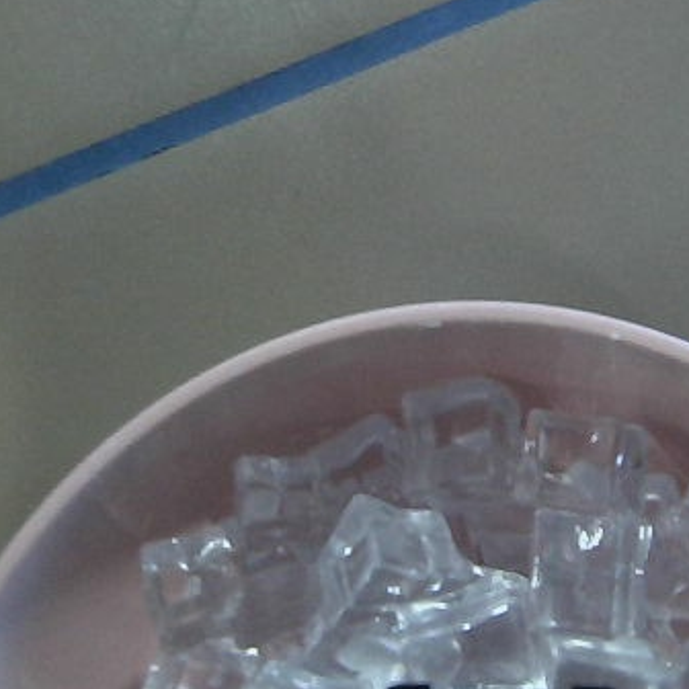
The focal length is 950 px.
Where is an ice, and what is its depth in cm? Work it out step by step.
Position in the image: (585, 460)
Edge pixels: (525, 454), (642, 471)
Size in the image = √((642 − 525)² + (471 − 454)²) = 118 px
Physical size ≈ 2.5 cm
Depth = focal length × physical size / size in the image = 950 × 2.5 / 118 = 20.1 cm
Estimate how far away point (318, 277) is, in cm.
27.1
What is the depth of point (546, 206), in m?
0.272
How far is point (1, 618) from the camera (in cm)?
16.8
